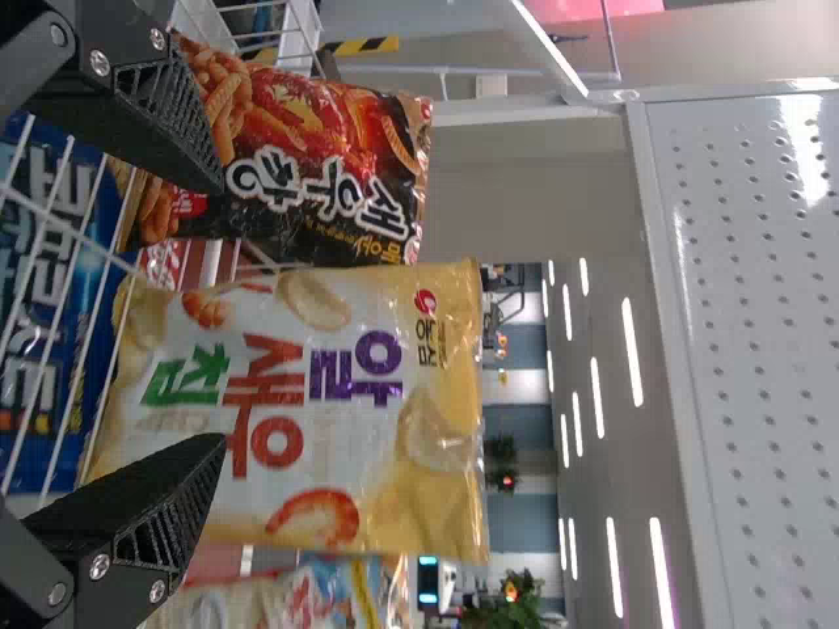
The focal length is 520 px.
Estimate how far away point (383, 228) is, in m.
0.379
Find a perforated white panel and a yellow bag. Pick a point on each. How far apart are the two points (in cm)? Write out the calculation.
Perforated white panel: at (747, 262), depth ~ 35.2 cm
Yellow bag: at (315, 406), depth ~ 28.4 cm
Offset in the image plane ~ 29.5 cm
Depth offset = 35.2 - 28.4 = 6.8 cm
Distance = sqrt(offset in the image plane**2 + depth offset**2) = sqrt(29.5**2 + 6.8**2) = 30.3 cm
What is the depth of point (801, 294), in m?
0.339
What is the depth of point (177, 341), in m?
0.312
